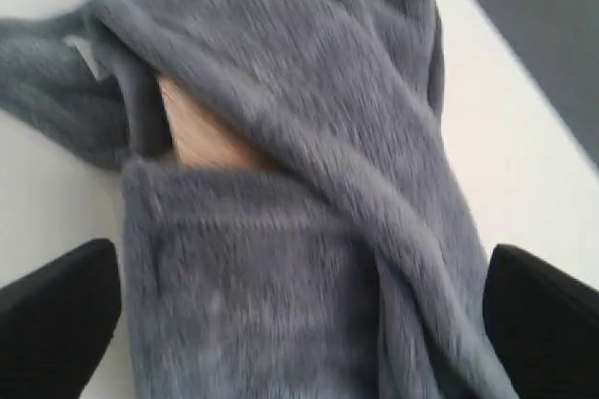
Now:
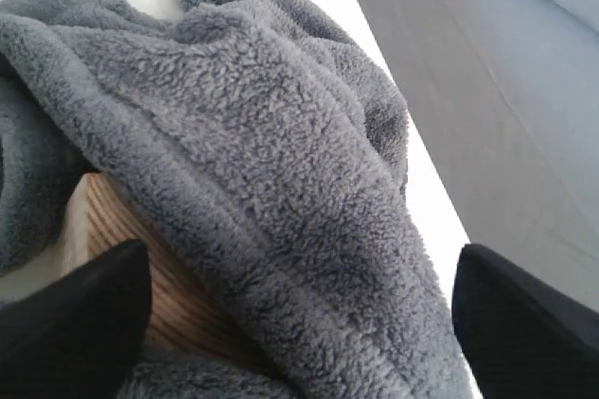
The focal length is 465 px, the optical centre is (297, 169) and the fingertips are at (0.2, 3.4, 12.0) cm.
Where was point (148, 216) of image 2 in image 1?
[197, 94]
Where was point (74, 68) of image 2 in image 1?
[139, 14]
